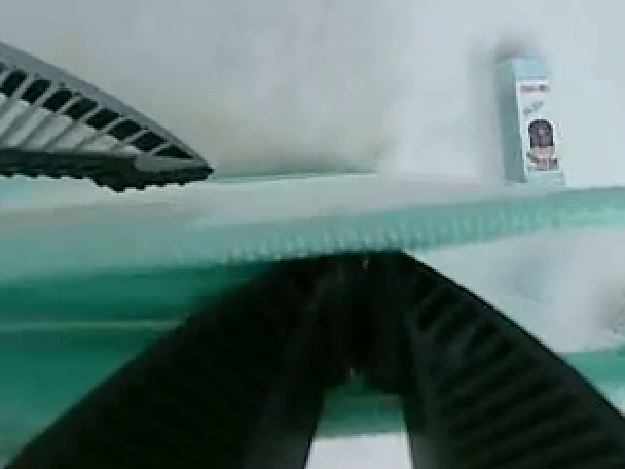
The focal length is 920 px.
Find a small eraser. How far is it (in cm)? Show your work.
Position in the image: (531, 142)
Endpoints: (502, 125), (553, 119)
Span in the image = sqrt((553 - 502)^2 + (125 - 119)^2) = 51 px
Actual span: about 1.8 cm
Distance = focal length * actual span / span in the image = 920 * 1.8 / 51 = 32.5 cm
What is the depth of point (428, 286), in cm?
12.3
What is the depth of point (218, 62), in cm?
29.6
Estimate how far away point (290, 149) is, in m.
0.299
